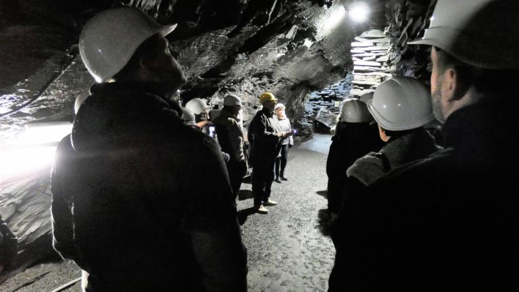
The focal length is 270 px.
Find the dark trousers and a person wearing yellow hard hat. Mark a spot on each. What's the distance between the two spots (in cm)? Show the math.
Dark trousers: at (262, 178), depth ≈ 406.0 cm
Person wearing yellow hard hat: at (265, 151), depth ≈ 404.8 cm
Difference in the image plane ≈ 39.4 cm
Depth difference = 406.0 - 404.8 = 1.2 cm
Total distance = sqrt(difference in the image plane^2 + depth difference^2) = sqrt(39.4^2 + 1.2^2) = 39.4 cm
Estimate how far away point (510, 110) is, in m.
0.922
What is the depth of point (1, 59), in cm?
242.3
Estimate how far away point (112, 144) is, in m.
1.150
